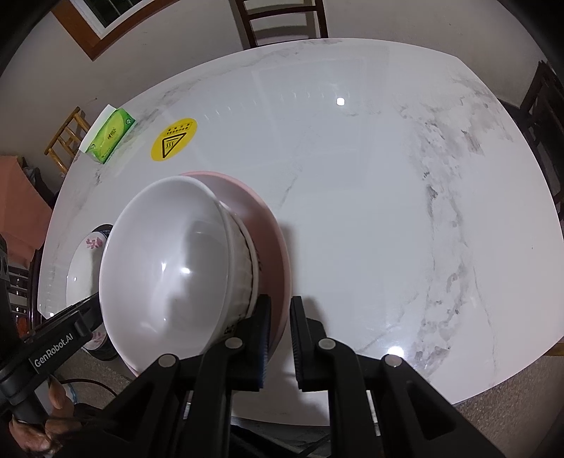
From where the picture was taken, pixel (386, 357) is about 0.066 m away.
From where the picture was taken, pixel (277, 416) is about 0.163 m away.
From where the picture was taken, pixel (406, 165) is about 0.208 m away.
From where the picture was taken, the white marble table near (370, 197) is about 0.206 m away.
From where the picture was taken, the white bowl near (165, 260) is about 0.152 m away.
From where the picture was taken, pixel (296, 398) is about 0.166 m away.
